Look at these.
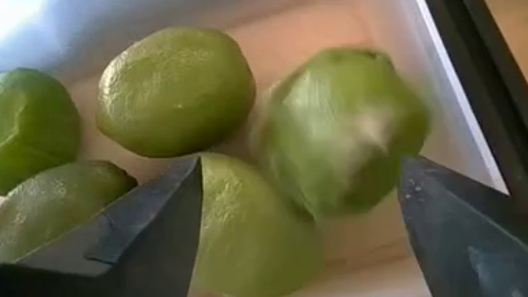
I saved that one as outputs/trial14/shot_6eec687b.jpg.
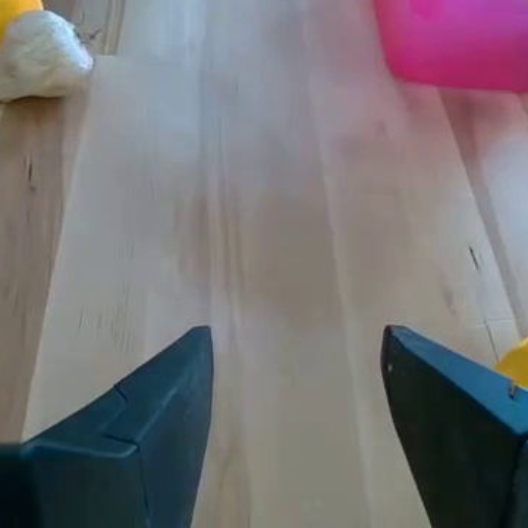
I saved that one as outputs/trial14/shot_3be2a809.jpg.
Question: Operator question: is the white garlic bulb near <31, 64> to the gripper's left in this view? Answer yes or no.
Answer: yes

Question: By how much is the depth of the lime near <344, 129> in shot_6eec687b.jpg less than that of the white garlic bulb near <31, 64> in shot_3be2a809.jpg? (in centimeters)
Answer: 11.9

